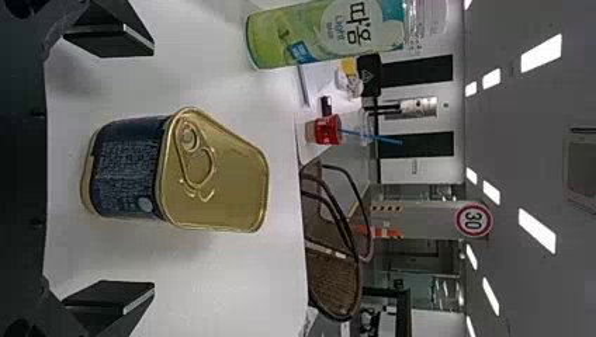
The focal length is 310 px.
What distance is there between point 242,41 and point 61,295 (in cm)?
24.1

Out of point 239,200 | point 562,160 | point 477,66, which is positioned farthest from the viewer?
point 477,66

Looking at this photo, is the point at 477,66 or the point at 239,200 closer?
the point at 239,200

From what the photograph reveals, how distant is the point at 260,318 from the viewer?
0.304 m

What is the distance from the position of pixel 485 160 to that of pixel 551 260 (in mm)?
2783

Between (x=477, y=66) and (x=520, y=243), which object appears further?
(x=477, y=66)

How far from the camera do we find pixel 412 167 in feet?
27.320

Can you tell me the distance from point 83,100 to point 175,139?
0.051 metres

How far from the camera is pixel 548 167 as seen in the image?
3689 millimetres

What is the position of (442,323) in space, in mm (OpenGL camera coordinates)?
(3754, -4205, -8121)

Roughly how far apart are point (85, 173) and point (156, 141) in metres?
0.041

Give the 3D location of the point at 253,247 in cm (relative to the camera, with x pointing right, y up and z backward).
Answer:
(-4.7, -7.9, -29.7)

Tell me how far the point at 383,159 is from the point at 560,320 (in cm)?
546.7

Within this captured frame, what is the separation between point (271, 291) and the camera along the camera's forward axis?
0.333 m

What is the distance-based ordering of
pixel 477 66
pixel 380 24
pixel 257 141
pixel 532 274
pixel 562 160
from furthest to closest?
pixel 477 66
pixel 532 274
pixel 562 160
pixel 257 141
pixel 380 24

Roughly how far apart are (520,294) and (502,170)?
1978 mm

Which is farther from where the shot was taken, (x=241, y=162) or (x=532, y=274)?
(x=532, y=274)

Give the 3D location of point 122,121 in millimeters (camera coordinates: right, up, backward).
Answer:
(-87, 22, -147)

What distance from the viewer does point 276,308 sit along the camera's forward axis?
34.0cm

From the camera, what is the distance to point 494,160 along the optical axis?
5603mm

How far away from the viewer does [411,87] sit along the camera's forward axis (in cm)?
822.0

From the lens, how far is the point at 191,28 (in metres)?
0.219

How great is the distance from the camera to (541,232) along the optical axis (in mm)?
3914
